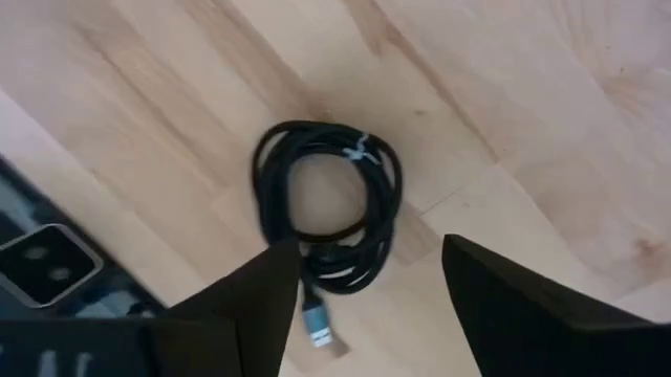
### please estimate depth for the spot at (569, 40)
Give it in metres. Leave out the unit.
0.132

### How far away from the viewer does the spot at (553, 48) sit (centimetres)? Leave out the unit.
13.4

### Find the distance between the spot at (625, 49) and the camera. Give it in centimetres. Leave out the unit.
12.9

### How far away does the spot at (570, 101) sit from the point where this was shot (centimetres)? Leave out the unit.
14.0

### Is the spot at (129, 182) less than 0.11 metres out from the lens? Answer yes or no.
No

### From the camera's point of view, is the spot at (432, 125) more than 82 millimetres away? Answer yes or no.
Yes

